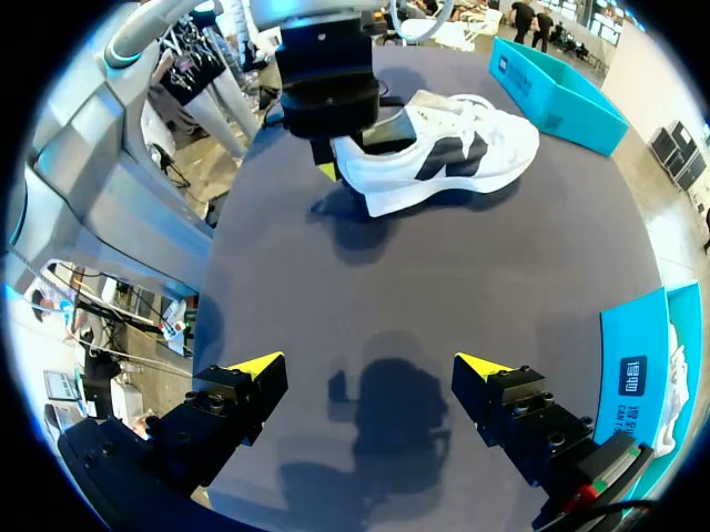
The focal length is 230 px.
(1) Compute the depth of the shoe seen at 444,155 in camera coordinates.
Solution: 23.4 centimetres
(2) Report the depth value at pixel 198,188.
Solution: 150.7 centimetres
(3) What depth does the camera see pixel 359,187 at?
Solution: 25.5 centimetres
